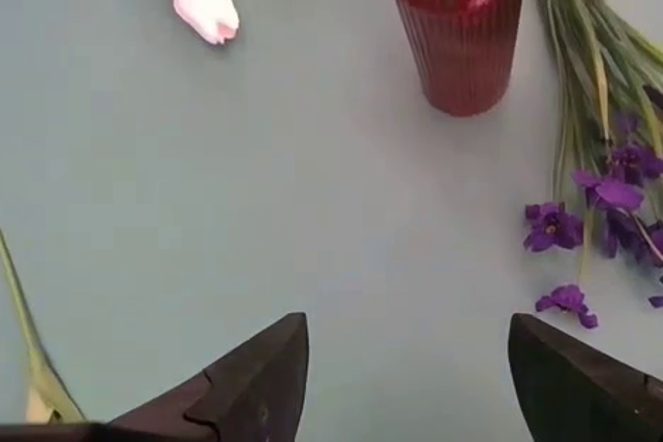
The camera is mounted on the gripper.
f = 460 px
- Find the depth of the vase near 462,30.
- 17.6 cm or so.
- From the wrist cam's point of view, where is the vase near 462,30 relative to the gripper's aim, horizontally and vertically?
- Translate 2.5 cm right and 7.6 cm up.
